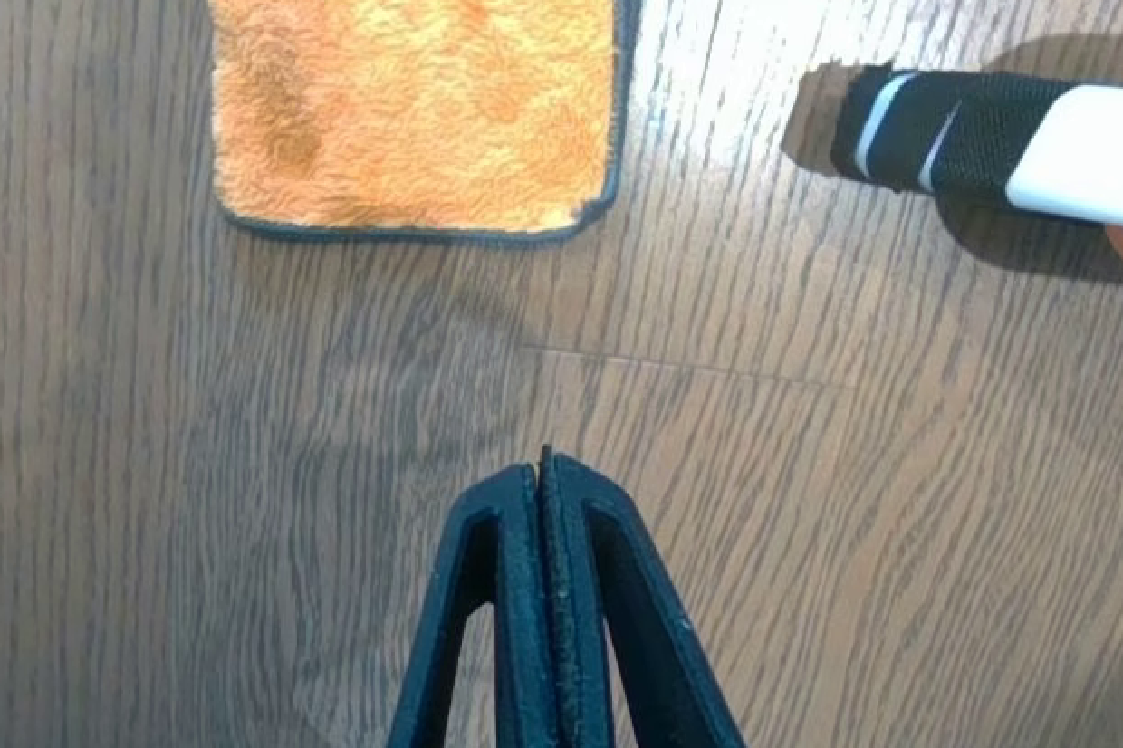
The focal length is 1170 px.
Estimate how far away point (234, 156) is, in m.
0.406
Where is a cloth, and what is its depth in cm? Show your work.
Pixel: (417, 57)
Opposite edges: (214, 66), (631, 66)
Size in pixels = 631 - 214 = 417 px
True size ≈ 14.1 cm
Depth = focal length * true size / size in pixels = 1170 * 14.1 / 417 = 39.6 cm
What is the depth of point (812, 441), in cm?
44.1
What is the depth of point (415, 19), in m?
0.387
